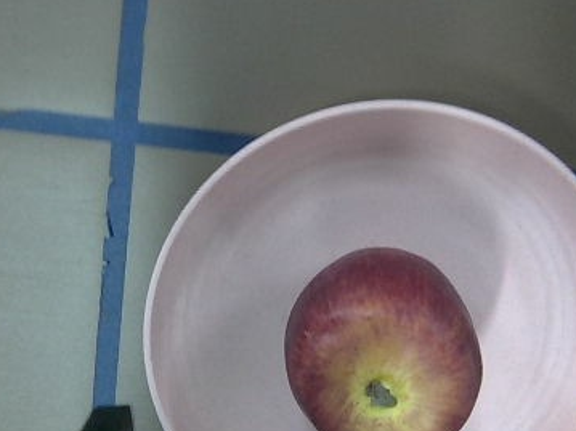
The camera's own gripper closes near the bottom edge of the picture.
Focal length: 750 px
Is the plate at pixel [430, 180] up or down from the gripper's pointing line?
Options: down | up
up
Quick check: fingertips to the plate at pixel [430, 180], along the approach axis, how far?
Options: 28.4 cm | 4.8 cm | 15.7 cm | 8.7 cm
15.7 cm
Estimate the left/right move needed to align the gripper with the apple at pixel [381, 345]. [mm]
right by 13 mm
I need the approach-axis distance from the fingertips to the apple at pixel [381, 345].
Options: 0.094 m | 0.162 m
0.094 m
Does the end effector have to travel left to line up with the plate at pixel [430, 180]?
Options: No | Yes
No
